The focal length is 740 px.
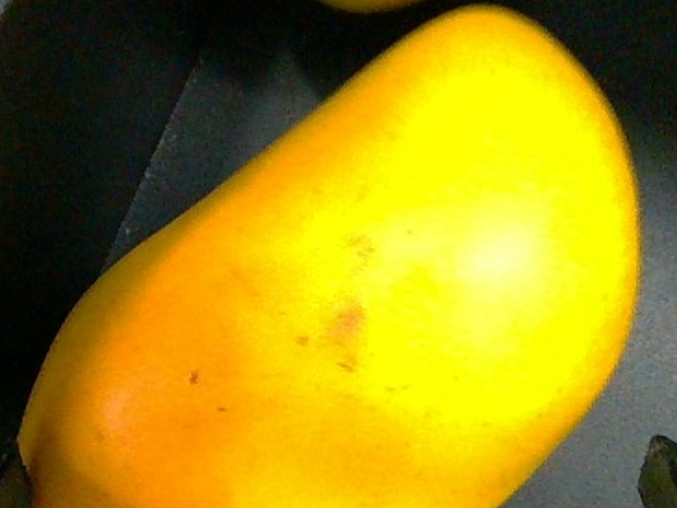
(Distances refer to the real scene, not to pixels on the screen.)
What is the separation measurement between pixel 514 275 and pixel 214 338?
0.114ft

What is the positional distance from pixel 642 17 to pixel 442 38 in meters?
0.079

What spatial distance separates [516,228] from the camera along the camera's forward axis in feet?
0.281

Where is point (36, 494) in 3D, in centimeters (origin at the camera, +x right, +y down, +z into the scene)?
(-3.9, 3.1, 9.0)

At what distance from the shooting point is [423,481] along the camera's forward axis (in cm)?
8.4

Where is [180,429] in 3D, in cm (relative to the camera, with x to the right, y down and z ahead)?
(-1.8, 2.0, 8.4)

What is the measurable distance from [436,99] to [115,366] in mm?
50

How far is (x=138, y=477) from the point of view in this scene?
0.276 feet

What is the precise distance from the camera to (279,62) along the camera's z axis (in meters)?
0.154

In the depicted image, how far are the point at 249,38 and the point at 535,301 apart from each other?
0.095m

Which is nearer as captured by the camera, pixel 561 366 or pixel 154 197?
pixel 561 366

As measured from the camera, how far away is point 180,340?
85 millimetres

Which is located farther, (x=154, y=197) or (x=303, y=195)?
(x=154, y=197)

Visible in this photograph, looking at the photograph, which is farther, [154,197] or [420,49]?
[154,197]

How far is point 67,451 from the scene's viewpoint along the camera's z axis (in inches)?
3.45

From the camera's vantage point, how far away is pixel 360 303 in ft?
0.272

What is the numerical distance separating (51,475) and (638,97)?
131 mm

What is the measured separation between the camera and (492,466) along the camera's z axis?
0.285ft

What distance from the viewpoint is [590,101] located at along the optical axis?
0.097 m

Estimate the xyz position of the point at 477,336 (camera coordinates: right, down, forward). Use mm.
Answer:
(15, 9, 84)
